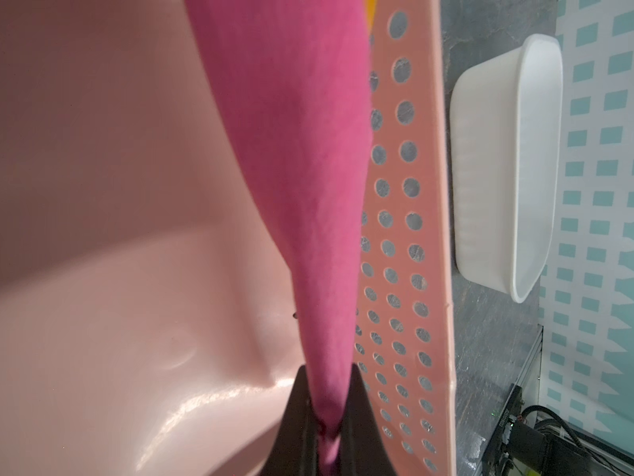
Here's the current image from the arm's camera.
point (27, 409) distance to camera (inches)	3.9
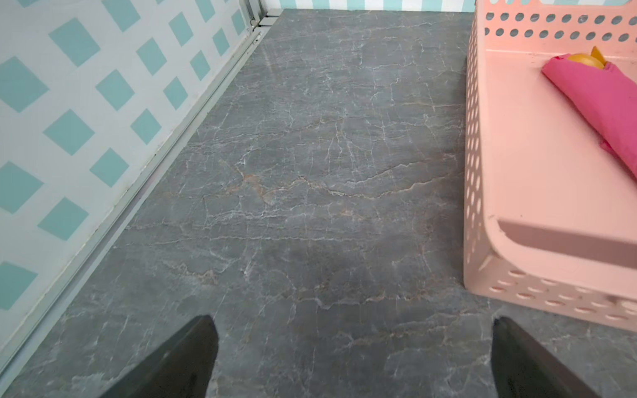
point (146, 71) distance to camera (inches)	13.5
